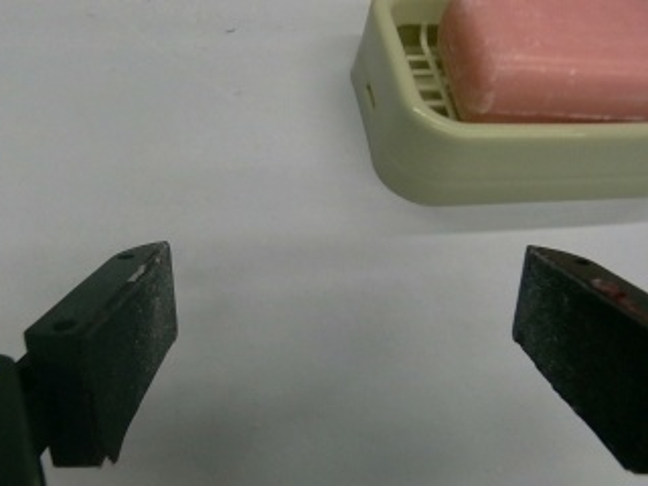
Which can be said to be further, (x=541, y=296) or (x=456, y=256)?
(x=456, y=256)

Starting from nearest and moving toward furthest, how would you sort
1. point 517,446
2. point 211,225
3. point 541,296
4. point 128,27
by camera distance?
point 541,296 → point 517,446 → point 211,225 → point 128,27

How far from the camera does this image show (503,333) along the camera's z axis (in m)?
0.139

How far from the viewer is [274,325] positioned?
0.131 m

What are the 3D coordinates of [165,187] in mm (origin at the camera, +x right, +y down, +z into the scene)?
(-55, -19, 150)

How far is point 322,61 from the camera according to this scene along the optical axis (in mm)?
194

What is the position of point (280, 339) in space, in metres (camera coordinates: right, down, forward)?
(-0.013, 0.028, 0.128)

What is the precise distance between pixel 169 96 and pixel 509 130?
125 millimetres

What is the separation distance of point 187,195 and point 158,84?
5.7 cm

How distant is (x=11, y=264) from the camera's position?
12.8cm

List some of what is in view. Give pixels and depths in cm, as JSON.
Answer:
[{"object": "cream dish", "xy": [521, 152], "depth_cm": 14.4}]

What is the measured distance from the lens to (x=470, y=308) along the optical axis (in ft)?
0.466

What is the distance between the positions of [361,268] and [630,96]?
0.103m

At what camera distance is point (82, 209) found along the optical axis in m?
0.141

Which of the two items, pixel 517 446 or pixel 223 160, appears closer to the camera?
pixel 517 446

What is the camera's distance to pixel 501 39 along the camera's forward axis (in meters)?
0.143

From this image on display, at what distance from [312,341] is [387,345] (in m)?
0.022

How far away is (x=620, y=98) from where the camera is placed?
0.478 feet
